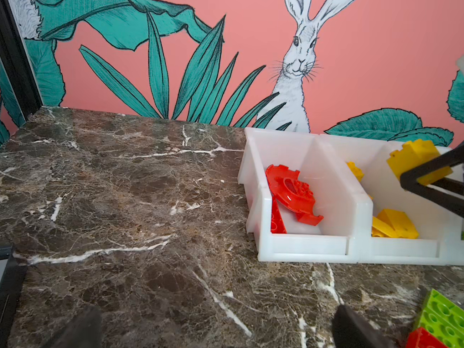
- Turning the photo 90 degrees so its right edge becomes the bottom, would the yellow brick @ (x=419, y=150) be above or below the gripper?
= below
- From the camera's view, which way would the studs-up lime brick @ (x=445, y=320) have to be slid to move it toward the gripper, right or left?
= left
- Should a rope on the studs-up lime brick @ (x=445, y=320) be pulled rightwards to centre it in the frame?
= no
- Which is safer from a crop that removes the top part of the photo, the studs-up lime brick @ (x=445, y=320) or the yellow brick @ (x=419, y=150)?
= the studs-up lime brick
